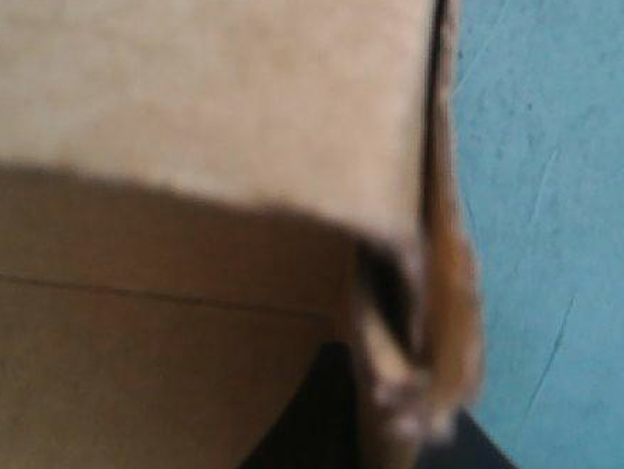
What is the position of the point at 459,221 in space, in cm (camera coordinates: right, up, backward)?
(5.0, 0.4, -23.3)

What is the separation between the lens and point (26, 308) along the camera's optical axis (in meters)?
0.223

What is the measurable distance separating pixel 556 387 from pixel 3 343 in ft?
0.586

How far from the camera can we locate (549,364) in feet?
0.774

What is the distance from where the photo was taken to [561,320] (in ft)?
0.774

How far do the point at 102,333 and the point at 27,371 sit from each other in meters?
0.025

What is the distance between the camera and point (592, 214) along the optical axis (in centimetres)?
23.5

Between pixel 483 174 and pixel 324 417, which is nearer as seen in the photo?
pixel 324 417

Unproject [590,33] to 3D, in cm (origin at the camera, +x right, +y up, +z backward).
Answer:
(9.6, 6.9, -23.4)

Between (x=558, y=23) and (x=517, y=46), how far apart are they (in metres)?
0.016

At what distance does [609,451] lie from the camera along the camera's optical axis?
0.771 ft

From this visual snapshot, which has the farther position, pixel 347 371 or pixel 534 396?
pixel 534 396

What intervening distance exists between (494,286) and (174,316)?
0.349 feet

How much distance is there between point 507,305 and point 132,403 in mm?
126

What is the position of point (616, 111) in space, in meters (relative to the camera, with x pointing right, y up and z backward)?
(0.105, 0.042, -0.234)

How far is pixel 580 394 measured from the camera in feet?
0.773

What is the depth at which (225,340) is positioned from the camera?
22.0 cm

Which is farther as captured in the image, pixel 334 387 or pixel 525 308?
pixel 525 308

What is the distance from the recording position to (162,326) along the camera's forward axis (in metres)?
0.221

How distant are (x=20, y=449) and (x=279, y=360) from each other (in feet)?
0.271

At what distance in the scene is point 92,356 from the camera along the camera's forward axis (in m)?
0.222
